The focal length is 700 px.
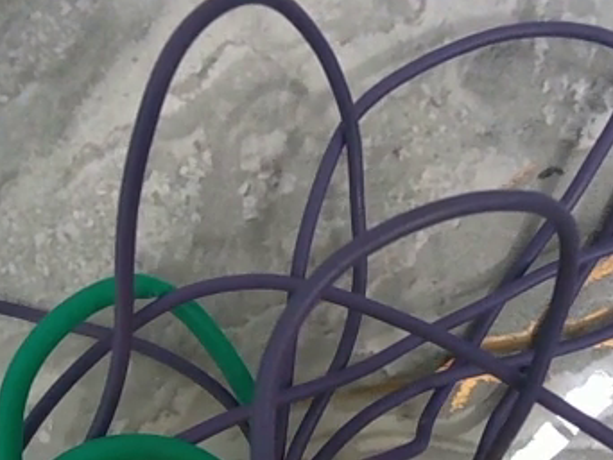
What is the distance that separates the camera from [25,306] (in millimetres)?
93

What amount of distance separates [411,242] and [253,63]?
0.032 meters

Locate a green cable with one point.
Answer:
(52,317)

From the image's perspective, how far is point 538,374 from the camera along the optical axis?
0.287 feet

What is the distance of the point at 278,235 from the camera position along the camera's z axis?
0.095m

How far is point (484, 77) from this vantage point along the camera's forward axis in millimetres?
96

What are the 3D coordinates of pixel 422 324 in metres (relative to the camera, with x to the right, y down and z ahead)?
(0.014, 0.012, 0.085)

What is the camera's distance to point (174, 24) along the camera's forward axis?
9.4 centimetres

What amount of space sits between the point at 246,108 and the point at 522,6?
3.8 centimetres

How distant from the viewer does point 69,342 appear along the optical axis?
9.3 cm

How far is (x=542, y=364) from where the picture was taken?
86 millimetres

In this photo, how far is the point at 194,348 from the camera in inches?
3.73

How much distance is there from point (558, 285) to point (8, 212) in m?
0.071

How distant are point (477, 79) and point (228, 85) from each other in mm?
33

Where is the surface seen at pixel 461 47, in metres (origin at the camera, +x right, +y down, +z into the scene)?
(0.020, -0.023, 0.094)
